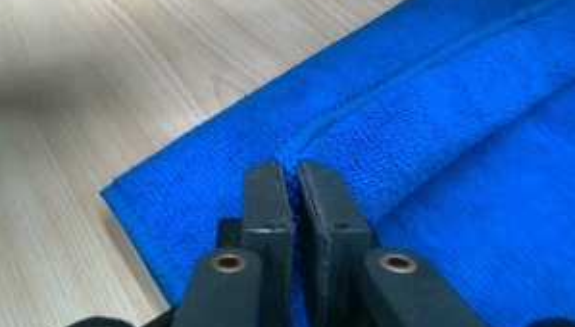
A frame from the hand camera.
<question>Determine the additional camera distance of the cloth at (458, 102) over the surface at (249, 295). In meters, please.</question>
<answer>about 0.085 m</answer>
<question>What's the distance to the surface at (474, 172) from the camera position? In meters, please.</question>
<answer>about 0.150 m</answer>
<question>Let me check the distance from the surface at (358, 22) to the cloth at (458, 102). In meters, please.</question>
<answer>about 0.081 m</answer>
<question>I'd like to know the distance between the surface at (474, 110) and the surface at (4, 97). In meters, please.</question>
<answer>about 0.197 m</answer>
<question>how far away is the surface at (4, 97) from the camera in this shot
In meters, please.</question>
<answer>about 0.182 m</answer>
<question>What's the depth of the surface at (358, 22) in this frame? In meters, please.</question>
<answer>about 0.207 m</answer>
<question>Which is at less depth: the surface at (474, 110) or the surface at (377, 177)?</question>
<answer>the surface at (377, 177)</answer>
